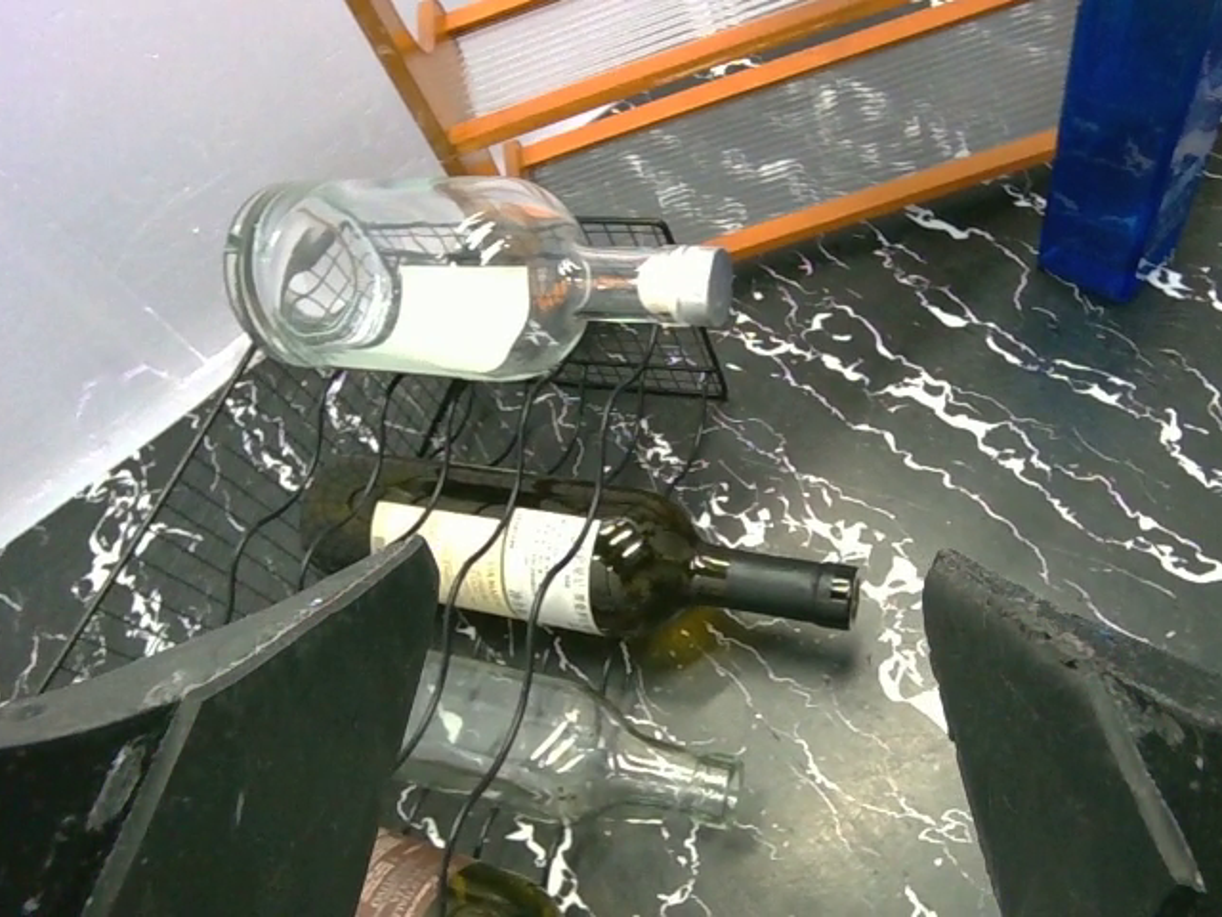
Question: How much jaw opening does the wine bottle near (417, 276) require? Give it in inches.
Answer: 3.5in

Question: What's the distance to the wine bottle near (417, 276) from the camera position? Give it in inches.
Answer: 15.3in

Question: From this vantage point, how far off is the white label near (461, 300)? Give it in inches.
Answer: 14.8in

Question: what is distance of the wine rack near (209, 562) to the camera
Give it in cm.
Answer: 53.8cm

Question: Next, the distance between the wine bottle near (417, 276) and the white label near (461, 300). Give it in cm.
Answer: 3.2cm

